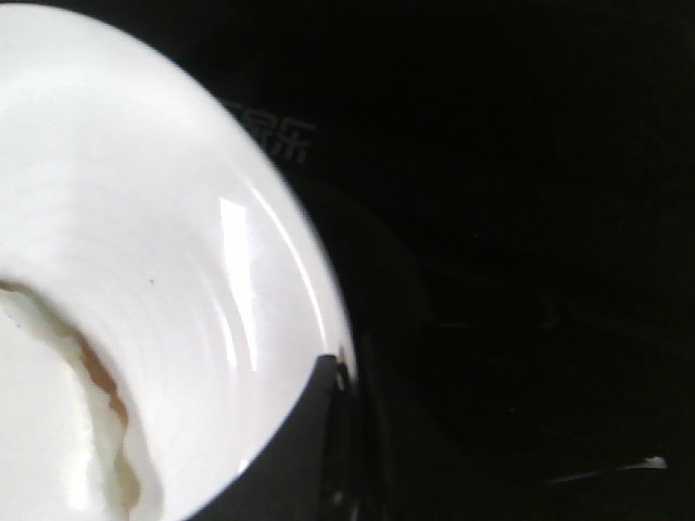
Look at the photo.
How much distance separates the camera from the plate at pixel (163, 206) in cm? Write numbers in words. thirteen centimetres
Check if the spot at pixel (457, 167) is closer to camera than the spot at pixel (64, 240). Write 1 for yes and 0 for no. 0
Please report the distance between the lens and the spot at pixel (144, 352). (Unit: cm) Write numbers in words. fourteen centimetres
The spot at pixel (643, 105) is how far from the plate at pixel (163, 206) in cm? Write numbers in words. fifteen centimetres
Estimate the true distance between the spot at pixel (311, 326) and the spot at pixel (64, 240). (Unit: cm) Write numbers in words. eight centimetres
